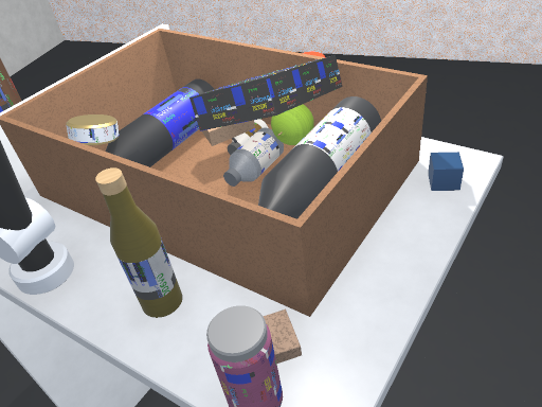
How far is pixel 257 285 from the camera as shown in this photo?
703 mm

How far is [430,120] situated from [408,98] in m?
1.89

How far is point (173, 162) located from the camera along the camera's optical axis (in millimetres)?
995

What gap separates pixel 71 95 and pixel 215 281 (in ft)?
1.56

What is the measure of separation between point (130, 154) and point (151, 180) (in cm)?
25.2

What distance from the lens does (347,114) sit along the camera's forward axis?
31.11 inches

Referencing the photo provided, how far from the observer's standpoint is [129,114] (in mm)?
1079

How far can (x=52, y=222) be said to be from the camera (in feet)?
2.46

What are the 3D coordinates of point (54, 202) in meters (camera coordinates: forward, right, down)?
(0.944, -0.405, 0.000)

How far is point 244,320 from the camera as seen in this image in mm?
504

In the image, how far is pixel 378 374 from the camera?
59.6 cm

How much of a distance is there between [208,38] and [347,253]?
1.824 ft

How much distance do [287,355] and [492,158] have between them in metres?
0.55

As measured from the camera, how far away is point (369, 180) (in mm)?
716

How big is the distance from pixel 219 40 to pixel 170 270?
0.53 meters

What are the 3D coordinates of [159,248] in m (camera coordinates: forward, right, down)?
(0.646, -0.145, 0.059)

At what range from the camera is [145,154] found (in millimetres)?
932

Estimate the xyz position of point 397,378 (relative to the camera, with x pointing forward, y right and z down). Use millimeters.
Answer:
(1468, 385, 533)
